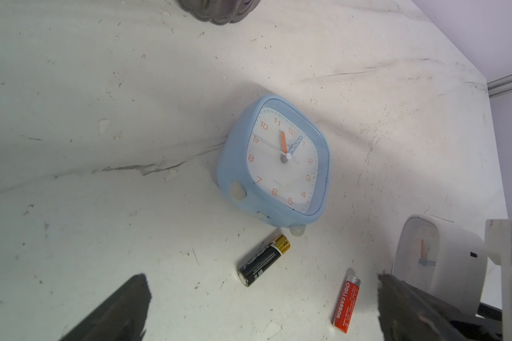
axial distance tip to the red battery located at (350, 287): 3.9 inches
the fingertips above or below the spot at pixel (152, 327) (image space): above
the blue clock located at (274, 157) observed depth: 7.9 inches
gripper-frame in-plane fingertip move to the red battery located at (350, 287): 3.4 inches right; 5.5 inches down
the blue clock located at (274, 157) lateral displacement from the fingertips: 0.3 inches right
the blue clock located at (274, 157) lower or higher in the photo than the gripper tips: higher
